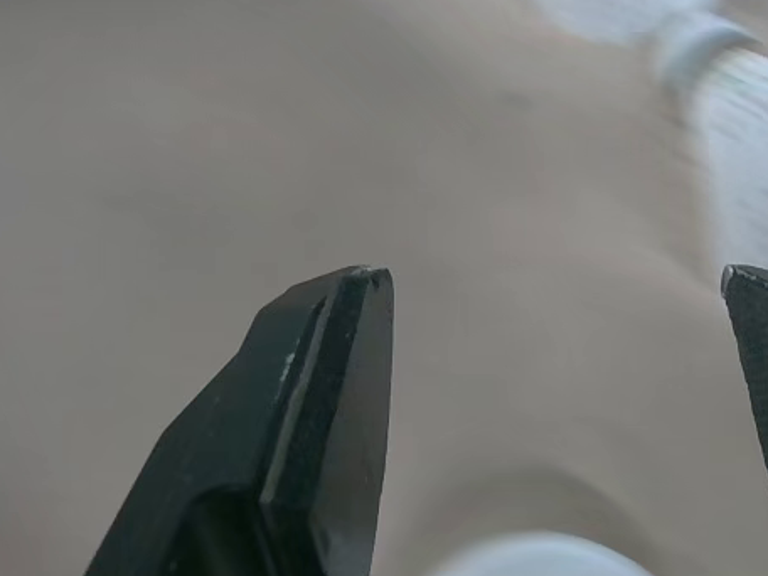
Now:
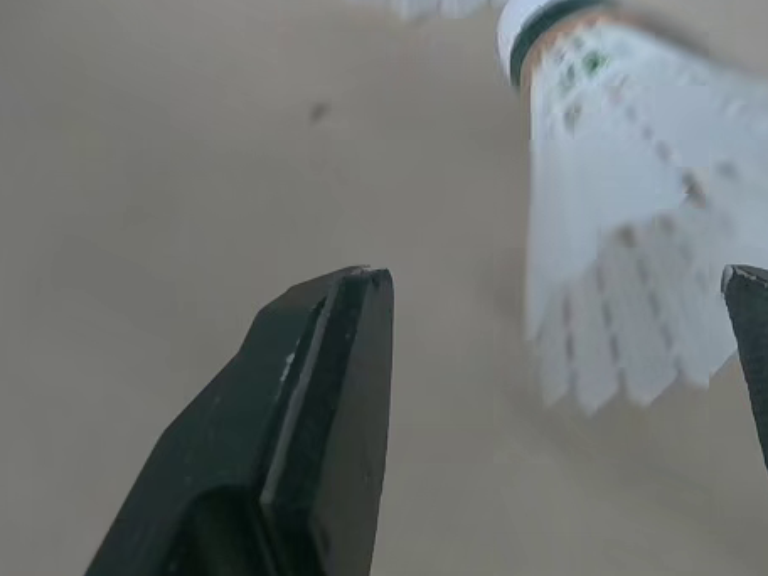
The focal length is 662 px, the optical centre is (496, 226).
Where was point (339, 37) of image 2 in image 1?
[541, 44]
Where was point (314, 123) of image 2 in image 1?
[528, 101]
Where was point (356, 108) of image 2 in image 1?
[559, 94]
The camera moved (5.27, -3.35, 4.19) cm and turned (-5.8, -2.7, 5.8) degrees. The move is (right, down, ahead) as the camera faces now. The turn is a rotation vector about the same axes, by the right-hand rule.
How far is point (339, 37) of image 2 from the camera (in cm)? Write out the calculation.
Same point in image 1: (541, 44)
Lens distortion: small
Without the rotation = (541, 44) rotated by (5.8, 2.7, -5.8) degrees = (552, -37)
Parallax in x = 552 − 339 = 213 px
Pixels from centre = 552 − 496 = 56 px
Depth = (focal length × move right − pixels from centre × move ahead) / parallax = (662 × 5.27 − 56 × 4.19) / 213 = (3488.74 − 234.64) / 213 = 3254.1 / 213 = 15.3 cm
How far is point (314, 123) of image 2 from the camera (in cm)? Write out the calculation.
Same point in image 1: (528, 101)
Lens distortion: small
Without the rotation = (528, 101) rotated by (5.8, 2.7, -5.8) degrees = (544, 25)
Parallax in x = 544 − 314 = 230 px
Pixels from centre = 544 − 496 = 48 px
Depth = (focal length × move right − pixels from centre × move ahead) / parallax = (662 × 5.27 − 48 × 4.19) / 230 = (3488.74 − 201.12) / 230 = 3287.62 / 230 = 14.3 cm
